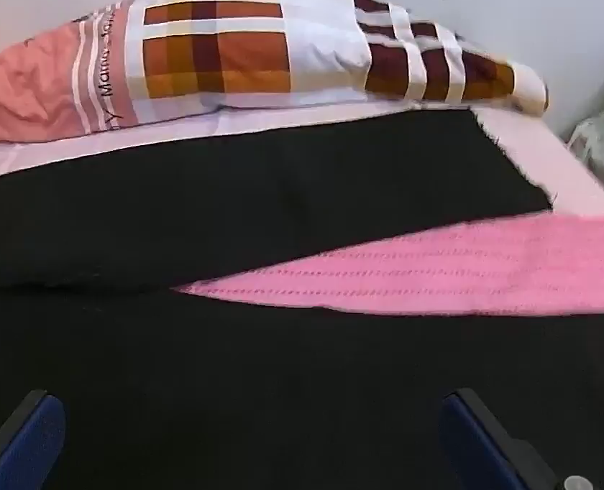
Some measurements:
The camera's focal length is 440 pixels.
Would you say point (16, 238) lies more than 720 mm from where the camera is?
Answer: no
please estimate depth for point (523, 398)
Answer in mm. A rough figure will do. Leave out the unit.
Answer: 290
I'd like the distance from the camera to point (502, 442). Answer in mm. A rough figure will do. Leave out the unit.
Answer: 84
